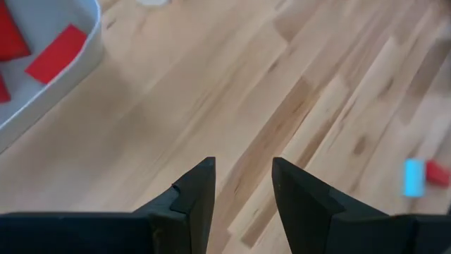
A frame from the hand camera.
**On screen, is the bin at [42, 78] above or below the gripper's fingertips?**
above

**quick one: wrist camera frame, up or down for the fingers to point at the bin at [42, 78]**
up

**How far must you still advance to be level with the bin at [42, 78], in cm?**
10.8 centimetres

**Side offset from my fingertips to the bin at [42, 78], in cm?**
left: 17.5 centimetres

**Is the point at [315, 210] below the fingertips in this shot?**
yes

